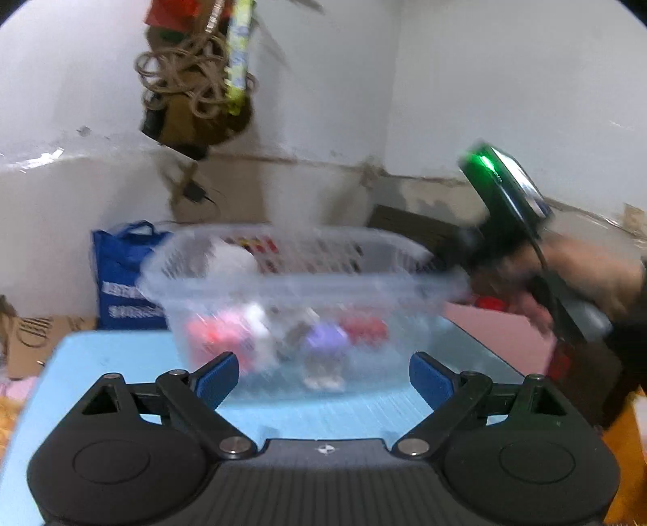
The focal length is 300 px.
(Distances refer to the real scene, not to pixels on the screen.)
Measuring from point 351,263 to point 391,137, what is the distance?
1.08m

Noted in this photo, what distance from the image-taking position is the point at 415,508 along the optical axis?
1.59 inches

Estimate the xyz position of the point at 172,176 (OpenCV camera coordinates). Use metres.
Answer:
(-0.439, -0.318, 0.755)

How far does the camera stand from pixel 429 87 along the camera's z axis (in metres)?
1.02

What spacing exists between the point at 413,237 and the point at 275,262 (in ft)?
2.96

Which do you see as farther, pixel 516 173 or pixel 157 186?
pixel 157 186

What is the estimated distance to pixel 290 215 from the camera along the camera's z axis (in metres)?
1.08

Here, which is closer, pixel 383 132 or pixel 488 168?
pixel 488 168

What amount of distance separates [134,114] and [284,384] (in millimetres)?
821

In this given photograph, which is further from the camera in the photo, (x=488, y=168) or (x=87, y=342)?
(x=87, y=342)

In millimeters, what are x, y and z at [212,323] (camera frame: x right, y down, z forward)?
(-79, 26, 204)

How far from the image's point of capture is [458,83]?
92.2 centimetres

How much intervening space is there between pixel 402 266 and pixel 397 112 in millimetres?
1123

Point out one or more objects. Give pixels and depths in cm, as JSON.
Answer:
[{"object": "blurred basket", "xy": [282, 283], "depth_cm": 19.9}, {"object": "plush", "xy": [234, 254], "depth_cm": 31.6}]

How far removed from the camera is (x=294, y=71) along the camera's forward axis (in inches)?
34.05

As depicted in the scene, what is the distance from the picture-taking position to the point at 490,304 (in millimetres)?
842

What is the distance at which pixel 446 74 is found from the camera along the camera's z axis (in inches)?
37.36

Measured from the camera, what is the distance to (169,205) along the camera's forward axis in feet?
2.56
